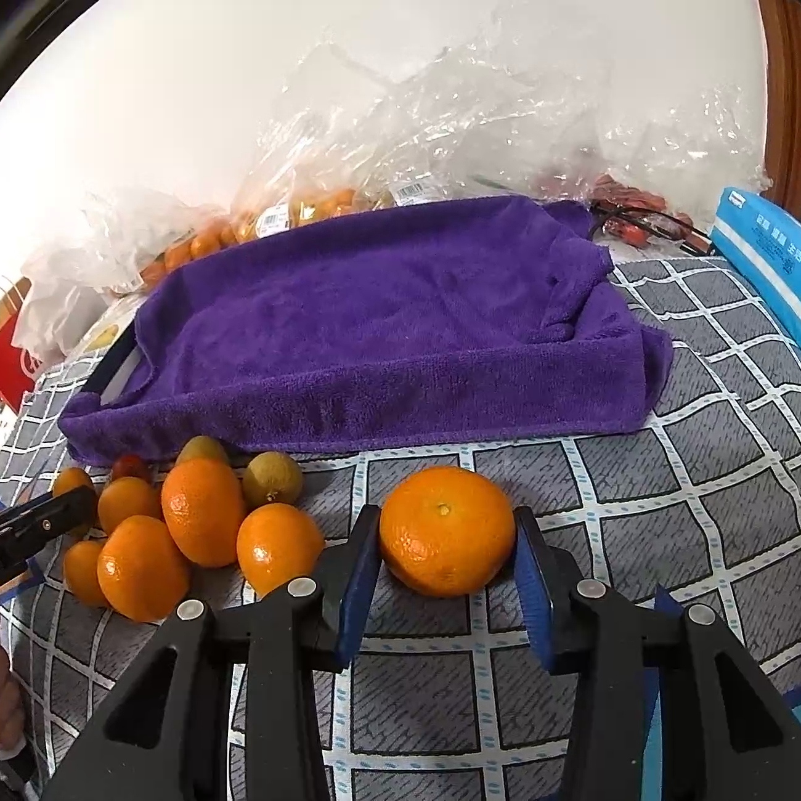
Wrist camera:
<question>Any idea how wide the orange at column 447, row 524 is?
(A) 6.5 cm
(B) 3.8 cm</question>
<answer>B</answer>
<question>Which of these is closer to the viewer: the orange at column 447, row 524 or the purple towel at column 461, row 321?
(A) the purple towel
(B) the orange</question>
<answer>B</answer>
